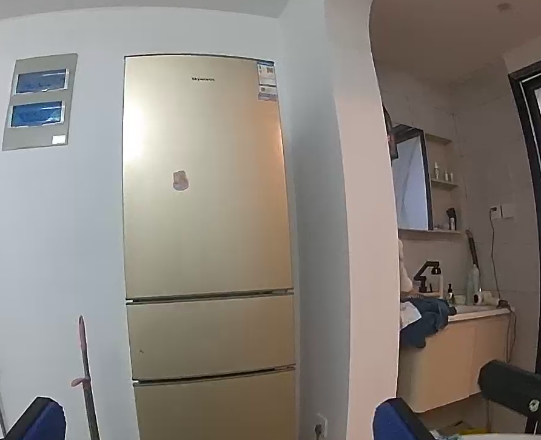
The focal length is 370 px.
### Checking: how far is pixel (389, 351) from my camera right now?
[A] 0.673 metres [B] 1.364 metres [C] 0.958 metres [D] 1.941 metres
[B]

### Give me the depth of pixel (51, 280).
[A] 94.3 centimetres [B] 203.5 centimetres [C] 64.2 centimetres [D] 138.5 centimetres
[D]

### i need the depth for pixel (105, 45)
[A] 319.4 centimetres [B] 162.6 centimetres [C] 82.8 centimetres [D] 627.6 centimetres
[B]

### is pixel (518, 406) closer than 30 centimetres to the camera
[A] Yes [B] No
[A]

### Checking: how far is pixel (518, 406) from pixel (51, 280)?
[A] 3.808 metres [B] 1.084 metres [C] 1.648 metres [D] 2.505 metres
[C]

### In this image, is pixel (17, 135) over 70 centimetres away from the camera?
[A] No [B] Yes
[B]

